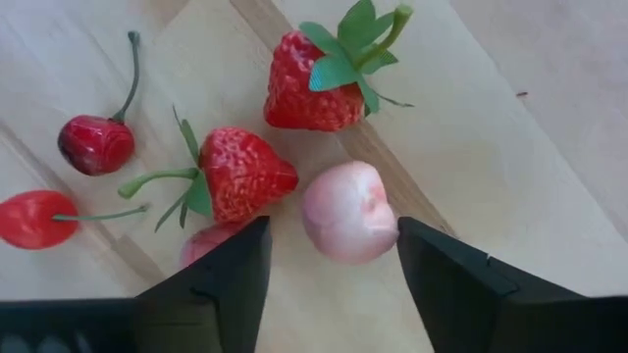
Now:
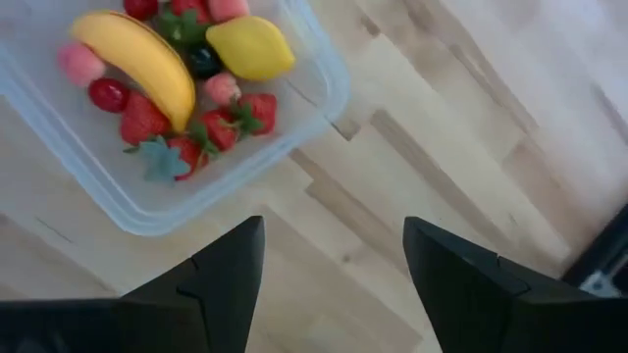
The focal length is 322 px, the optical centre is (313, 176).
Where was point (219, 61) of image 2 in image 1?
out of view
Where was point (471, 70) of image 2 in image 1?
out of view
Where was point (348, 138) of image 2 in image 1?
out of view
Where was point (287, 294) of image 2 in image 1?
out of view
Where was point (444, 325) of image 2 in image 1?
on the gripper
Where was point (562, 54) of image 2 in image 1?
out of view
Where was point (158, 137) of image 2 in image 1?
out of view
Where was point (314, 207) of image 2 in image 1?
out of view
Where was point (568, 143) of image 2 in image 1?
out of view
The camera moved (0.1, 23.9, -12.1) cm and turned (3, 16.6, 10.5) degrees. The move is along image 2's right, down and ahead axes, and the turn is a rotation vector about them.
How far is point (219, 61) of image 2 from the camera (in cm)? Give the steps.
In image 1: out of view, so can't triangulate
Depth ≈ 23.4 cm
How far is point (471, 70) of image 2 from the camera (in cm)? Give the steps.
In image 1: out of view, so can't triangulate
Depth ≈ 29.1 cm
